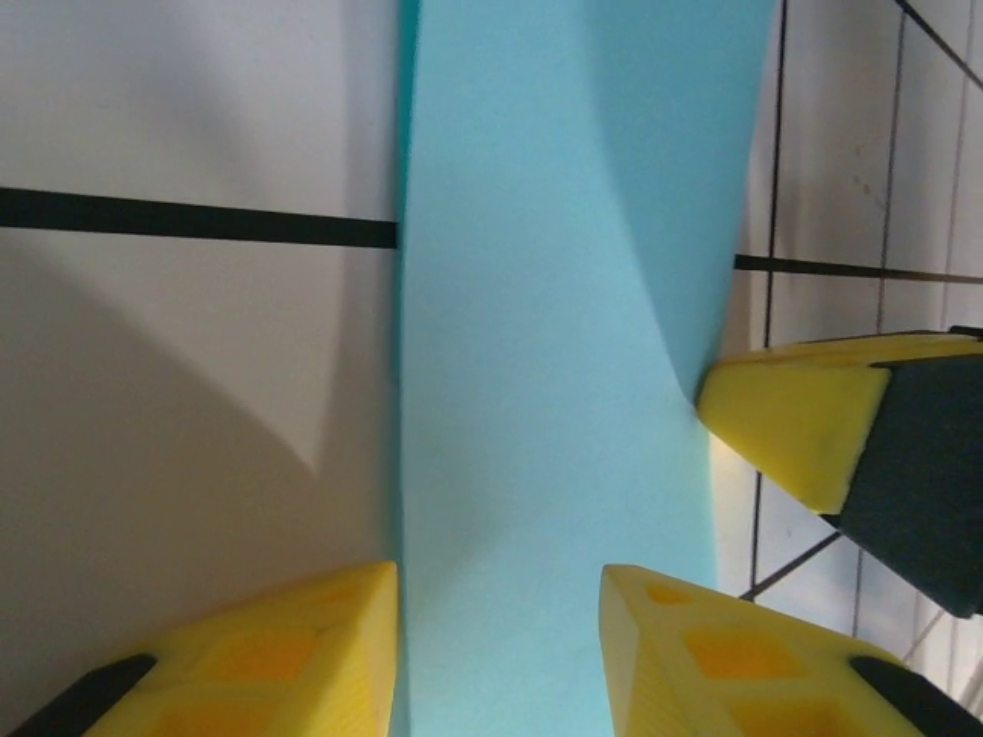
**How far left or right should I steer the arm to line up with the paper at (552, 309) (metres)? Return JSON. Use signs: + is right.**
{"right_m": 0.010}

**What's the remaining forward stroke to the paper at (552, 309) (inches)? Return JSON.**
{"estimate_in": 1.6}

